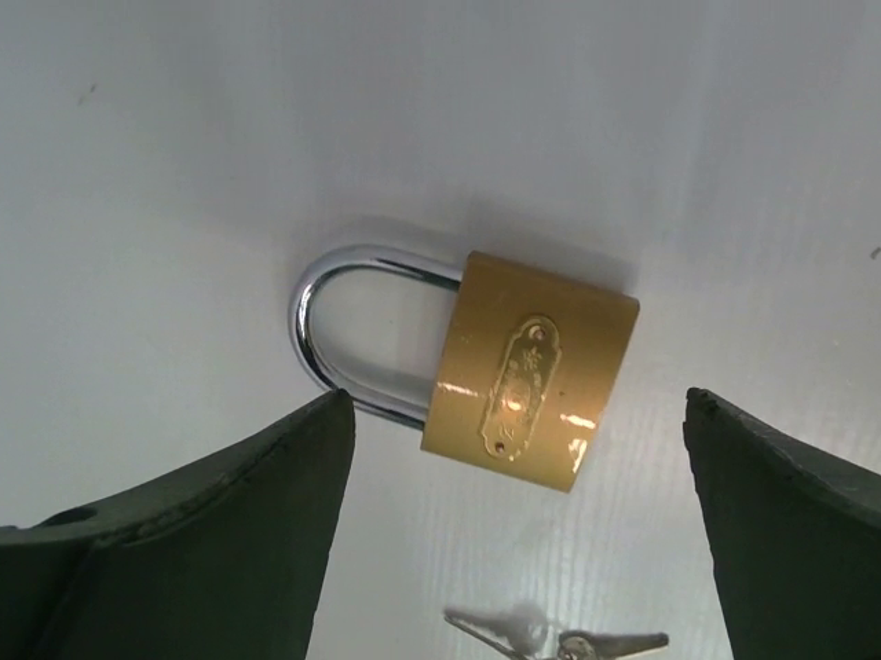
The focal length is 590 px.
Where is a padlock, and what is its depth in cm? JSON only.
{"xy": [540, 326], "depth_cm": 16.4}
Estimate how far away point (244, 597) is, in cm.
9.0
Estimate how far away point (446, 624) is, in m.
0.237
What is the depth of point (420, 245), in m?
0.176
